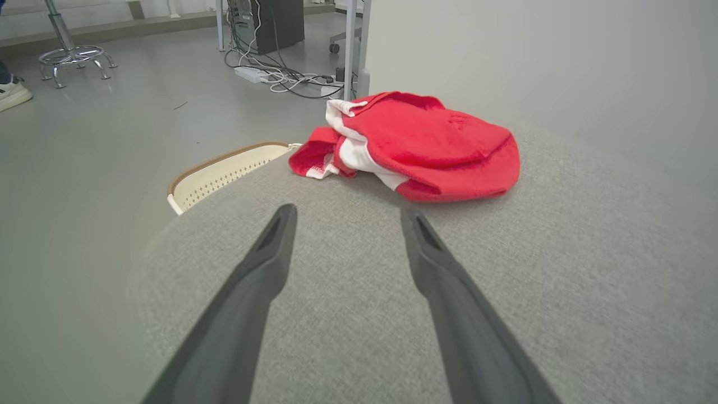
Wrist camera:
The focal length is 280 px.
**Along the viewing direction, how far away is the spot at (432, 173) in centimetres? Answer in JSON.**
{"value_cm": 21.9}

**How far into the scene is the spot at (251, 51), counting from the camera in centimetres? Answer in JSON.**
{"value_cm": 161.5}

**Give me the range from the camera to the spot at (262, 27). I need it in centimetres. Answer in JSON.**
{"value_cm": 154.1}

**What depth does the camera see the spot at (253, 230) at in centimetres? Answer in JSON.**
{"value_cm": 22.6}

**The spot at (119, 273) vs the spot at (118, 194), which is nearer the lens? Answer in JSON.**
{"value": "spot at (119, 273)"}

